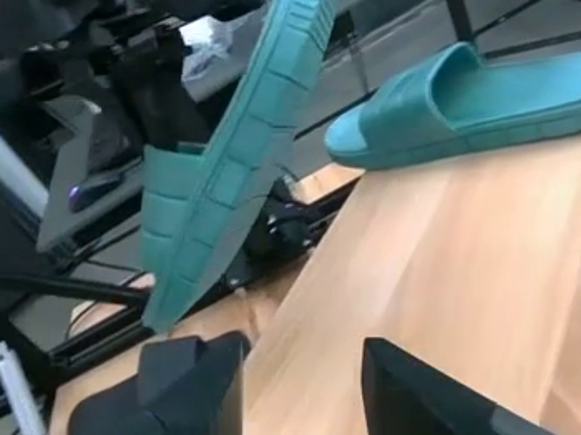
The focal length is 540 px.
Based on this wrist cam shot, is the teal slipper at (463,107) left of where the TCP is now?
no

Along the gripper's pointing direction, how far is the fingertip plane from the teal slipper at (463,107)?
36.6 cm

